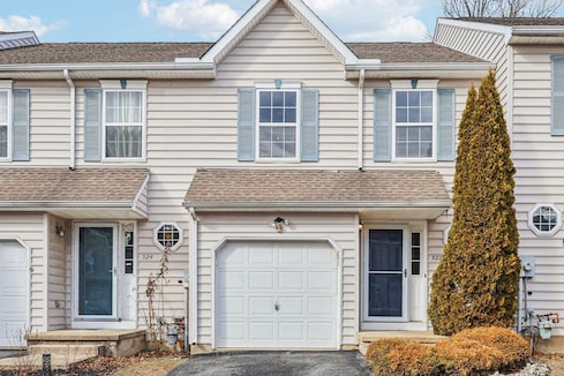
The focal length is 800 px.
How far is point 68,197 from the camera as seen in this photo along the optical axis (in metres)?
14.1

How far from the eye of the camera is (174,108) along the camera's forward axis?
15146 millimetres

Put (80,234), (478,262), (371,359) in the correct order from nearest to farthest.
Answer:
1. (371,359)
2. (478,262)
3. (80,234)

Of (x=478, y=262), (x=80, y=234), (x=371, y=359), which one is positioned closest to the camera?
(x=371, y=359)

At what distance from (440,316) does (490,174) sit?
8.17ft

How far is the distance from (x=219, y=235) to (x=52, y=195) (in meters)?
3.05

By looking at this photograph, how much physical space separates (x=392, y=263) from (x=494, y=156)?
3.01m

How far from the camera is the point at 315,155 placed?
1491cm

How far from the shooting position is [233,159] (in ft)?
49.3

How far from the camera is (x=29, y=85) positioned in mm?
15328

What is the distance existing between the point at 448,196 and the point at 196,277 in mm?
4602

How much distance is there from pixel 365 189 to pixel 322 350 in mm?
2871

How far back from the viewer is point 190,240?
1403 cm

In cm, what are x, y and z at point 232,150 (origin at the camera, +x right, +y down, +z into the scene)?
(-93, -70, 1506)

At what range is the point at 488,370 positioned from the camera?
35.2ft

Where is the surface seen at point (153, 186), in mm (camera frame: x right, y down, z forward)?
(-2388, -33, 15051)

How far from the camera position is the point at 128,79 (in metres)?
15.1

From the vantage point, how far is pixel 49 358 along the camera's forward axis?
11571 millimetres

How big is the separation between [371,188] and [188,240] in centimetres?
354

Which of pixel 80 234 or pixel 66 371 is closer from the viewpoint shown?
pixel 66 371

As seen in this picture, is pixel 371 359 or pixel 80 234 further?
pixel 80 234

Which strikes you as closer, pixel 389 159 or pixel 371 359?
pixel 371 359

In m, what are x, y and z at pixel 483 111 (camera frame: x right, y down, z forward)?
(3.37, -1.28, 13.25)
